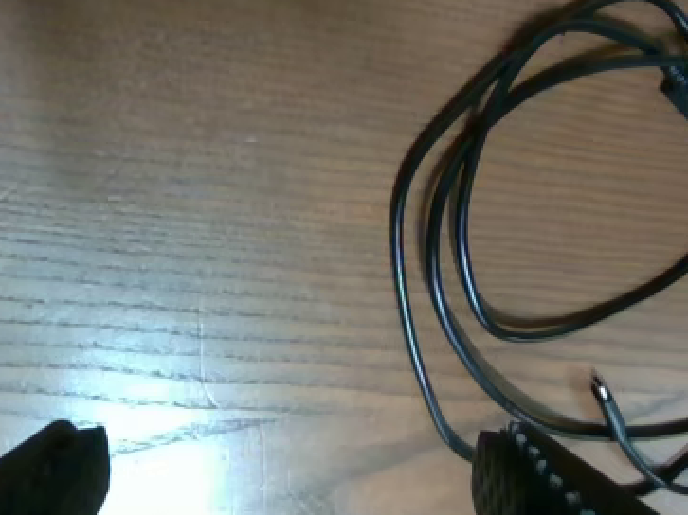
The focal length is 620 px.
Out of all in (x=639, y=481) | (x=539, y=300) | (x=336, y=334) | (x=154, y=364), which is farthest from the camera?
(x=639, y=481)

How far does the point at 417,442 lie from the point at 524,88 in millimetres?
140

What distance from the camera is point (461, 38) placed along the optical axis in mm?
206

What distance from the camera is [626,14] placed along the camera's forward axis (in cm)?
22.7

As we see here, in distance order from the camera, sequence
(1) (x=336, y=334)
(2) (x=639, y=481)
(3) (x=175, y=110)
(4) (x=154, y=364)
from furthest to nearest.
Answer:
(2) (x=639, y=481), (1) (x=336, y=334), (4) (x=154, y=364), (3) (x=175, y=110)

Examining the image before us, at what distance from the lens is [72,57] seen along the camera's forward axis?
0.537ft

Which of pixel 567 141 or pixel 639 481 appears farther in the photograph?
pixel 639 481

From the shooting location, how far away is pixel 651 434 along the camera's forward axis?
0.978 ft

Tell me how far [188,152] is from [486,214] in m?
0.11

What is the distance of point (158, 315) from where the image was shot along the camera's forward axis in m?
0.19

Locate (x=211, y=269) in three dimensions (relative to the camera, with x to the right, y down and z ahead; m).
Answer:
(-0.043, 0.004, 0.197)

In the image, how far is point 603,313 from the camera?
10.44 inches

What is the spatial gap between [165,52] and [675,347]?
251mm

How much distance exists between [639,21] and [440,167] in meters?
0.09

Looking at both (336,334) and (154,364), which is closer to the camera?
(154,364)

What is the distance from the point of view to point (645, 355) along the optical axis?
282 millimetres

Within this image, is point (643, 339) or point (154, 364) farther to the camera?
point (643, 339)

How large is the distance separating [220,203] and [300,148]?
0.101 ft

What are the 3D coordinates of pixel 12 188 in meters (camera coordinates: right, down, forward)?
(-0.095, -0.020, 0.167)

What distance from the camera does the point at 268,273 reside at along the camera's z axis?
0.20 meters

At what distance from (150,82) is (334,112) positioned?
0.190ft

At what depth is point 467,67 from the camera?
0.21 metres

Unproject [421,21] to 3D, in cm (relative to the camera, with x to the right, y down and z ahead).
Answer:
(2.5, -7.6, 19.9)
